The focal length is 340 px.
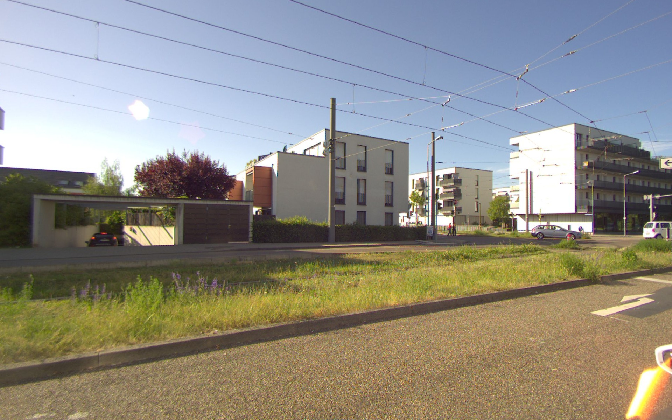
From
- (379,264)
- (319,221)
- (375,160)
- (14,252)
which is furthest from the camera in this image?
(375,160)

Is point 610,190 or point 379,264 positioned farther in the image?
point 610,190

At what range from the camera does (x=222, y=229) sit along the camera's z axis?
69.5 feet

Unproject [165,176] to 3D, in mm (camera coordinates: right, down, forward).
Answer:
(-13120, -2651, 26121)

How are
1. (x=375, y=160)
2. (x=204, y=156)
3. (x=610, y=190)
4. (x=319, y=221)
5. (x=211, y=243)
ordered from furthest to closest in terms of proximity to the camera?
(x=610, y=190)
(x=375, y=160)
(x=204, y=156)
(x=319, y=221)
(x=211, y=243)

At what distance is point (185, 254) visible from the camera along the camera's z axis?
13.6 metres

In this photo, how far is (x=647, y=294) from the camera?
6.77 meters

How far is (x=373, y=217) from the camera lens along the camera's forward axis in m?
31.8

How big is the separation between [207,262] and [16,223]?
13.2 m

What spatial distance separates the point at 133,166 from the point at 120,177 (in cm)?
2443

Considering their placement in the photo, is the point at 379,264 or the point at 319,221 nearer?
the point at 379,264

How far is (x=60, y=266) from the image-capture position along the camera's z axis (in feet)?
32.3

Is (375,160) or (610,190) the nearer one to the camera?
(375,160)

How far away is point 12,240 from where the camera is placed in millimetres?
17631

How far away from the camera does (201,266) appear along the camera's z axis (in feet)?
33.4

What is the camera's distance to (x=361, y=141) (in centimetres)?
3117

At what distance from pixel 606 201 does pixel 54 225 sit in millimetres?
71974

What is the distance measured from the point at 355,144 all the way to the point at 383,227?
8.18m

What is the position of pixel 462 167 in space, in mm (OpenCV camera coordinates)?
(27449, -9608, 76419)

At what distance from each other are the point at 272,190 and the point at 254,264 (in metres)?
16.8

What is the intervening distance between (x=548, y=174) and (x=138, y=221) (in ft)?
190

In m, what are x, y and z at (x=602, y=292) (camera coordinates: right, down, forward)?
(5.31, 1.54, 6.93)

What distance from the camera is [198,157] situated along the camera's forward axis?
28.3 metres
